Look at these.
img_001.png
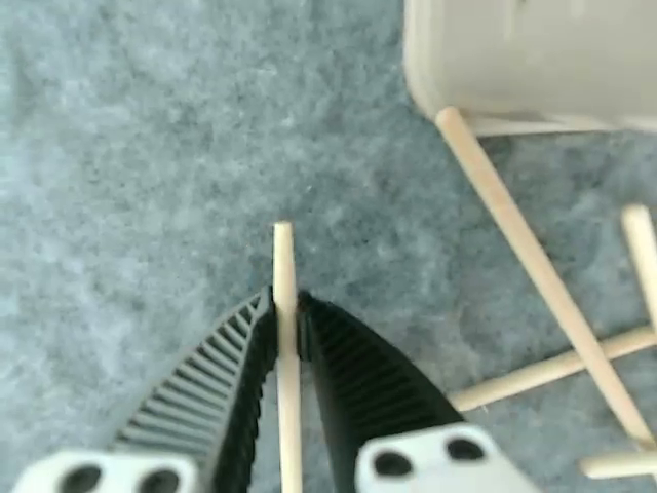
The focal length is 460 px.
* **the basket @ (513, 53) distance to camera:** 11.8 centimetres.
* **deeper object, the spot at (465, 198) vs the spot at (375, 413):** The spot at (465, 198).
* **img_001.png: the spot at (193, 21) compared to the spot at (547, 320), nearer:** The spot at (193, 21).
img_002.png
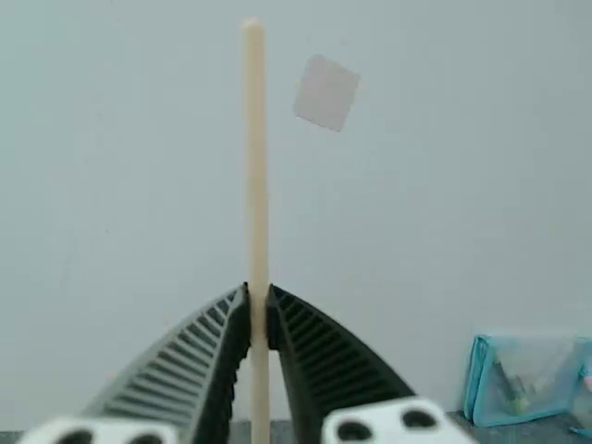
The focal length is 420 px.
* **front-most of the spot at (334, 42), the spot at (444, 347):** The spot at (334, 42).
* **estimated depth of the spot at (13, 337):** 35.4 centimetres.
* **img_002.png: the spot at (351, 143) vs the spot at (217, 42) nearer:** The spot at (217, 42).
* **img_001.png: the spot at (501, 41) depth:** 11.7 centimetres.
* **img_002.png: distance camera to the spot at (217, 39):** 34.2 centimetres.
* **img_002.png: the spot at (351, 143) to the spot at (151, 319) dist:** 25.3 centimetres.
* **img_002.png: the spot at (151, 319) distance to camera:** 39.2 centimetres.
